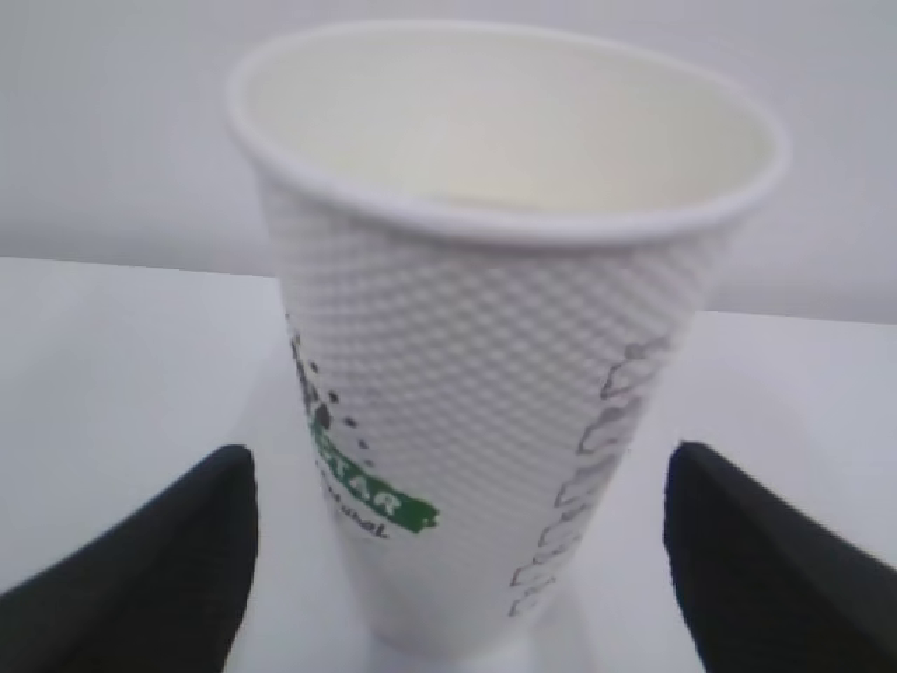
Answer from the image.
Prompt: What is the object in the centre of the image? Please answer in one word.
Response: Cup

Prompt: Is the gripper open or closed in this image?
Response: The gripper is open.

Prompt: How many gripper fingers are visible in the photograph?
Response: Two gripper fingers.

